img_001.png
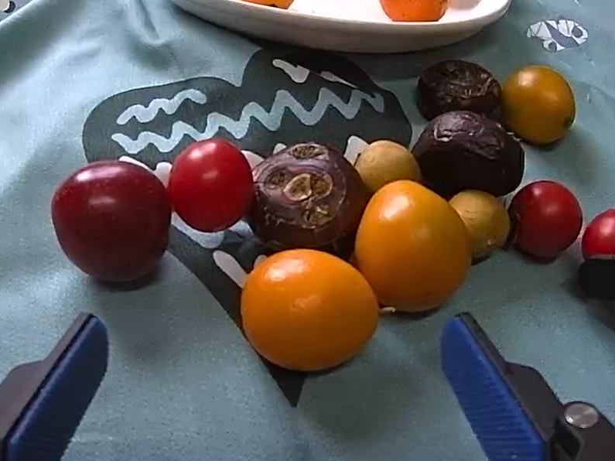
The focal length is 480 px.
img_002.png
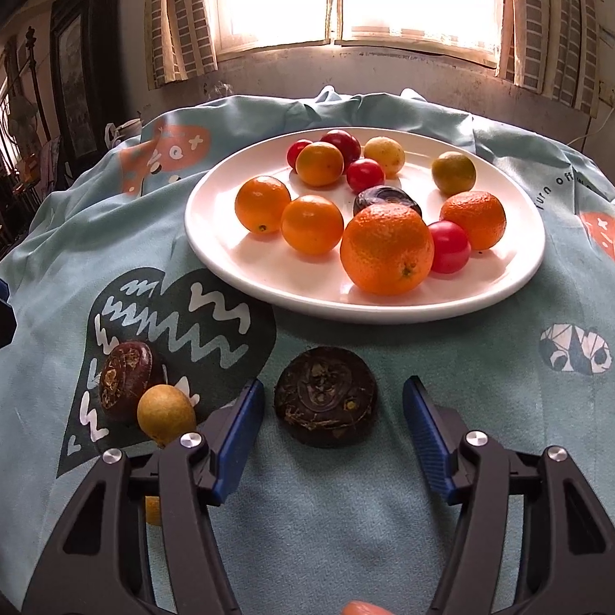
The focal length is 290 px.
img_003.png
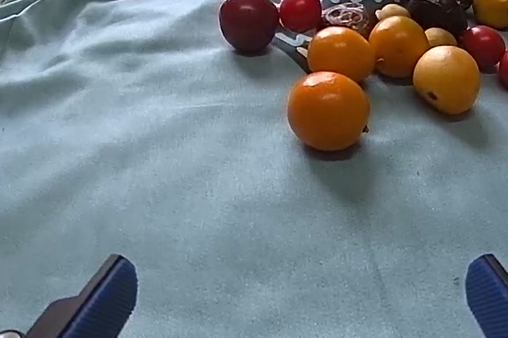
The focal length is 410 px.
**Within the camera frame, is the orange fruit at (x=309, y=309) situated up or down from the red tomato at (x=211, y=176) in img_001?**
Down.

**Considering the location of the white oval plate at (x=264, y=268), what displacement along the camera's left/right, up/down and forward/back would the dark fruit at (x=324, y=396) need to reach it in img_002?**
Left: 1.5 inches, up: 2.2 inches, forward: 2.3 inches.

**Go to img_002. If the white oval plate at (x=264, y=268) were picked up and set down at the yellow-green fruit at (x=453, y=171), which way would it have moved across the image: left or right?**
Right.

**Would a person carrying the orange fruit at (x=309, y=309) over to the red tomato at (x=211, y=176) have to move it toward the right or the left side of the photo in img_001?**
Left.

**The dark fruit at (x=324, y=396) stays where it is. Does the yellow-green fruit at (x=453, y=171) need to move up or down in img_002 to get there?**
Down.

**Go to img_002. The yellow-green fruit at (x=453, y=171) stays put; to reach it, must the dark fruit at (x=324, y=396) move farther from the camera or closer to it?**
Farther.

